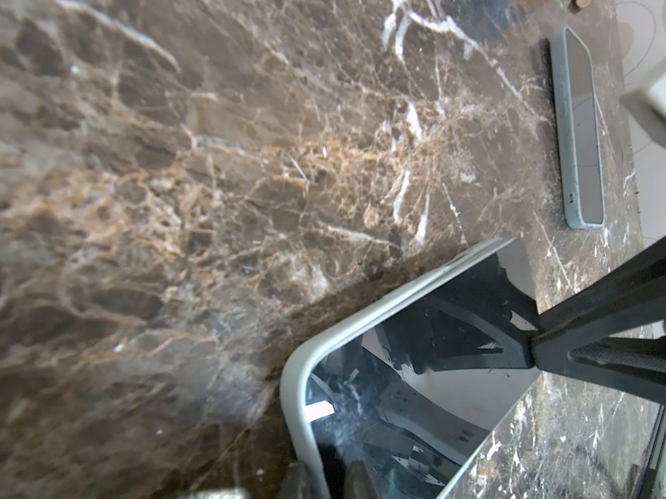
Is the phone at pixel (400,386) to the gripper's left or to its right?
right
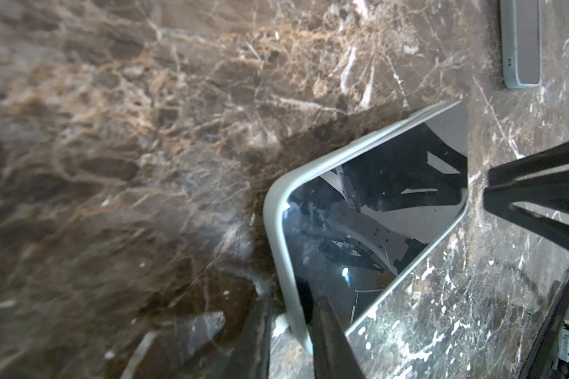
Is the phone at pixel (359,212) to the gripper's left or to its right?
right
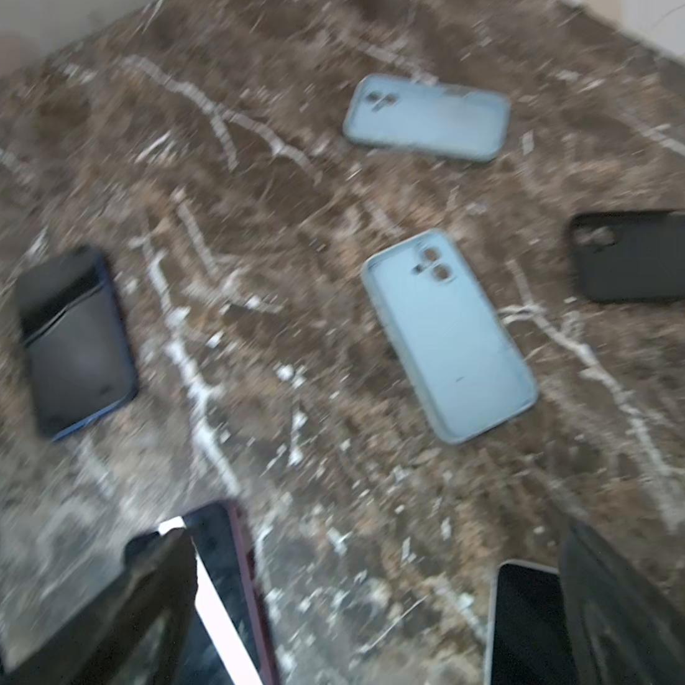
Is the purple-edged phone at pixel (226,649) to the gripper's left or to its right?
left
